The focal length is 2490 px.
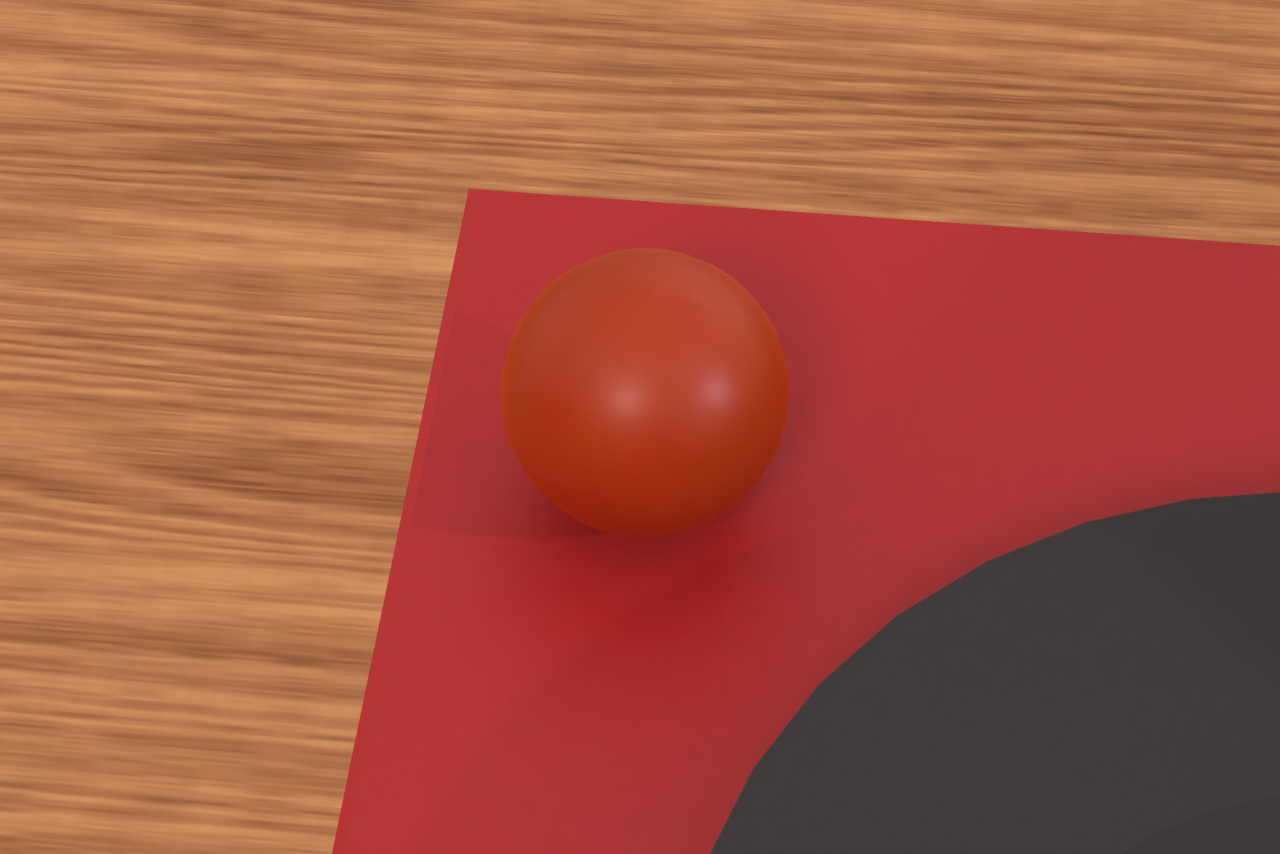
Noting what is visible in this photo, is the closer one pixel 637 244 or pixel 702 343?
pixel 702 343

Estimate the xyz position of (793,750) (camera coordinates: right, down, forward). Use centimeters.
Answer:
(1.9, 4.0, 30.8)

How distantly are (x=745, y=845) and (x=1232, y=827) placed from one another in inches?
2.59

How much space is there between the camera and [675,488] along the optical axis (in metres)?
0.330

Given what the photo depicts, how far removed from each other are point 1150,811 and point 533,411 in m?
0.095

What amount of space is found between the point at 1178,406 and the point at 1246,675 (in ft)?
0.185

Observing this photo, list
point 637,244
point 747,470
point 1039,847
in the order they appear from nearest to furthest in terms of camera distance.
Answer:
point 1039,847, point 747,470, point 637,244

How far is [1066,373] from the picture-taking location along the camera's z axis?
373 millimetres

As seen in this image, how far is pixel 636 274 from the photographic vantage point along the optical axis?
33.2cm

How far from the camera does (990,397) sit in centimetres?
37.0

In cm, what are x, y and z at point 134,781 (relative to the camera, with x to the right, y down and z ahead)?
(-24.2, 17.0, 119.3)

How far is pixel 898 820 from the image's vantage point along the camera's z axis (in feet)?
1.012

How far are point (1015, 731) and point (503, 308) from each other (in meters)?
0.110

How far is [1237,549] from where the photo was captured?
1.083ft

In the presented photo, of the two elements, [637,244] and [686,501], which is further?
[637,244]

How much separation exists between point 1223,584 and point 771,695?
62 mm

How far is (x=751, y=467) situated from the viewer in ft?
1.100

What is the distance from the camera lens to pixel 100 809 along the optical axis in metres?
1.183

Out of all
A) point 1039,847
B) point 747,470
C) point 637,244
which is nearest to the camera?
point 1039,847

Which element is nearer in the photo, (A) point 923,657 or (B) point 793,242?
(A) point 923,657

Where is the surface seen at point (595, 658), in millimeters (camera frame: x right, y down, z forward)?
(-6, 32, 340)

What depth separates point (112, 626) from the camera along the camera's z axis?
1.251m

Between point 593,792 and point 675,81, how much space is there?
121.1 centimetres
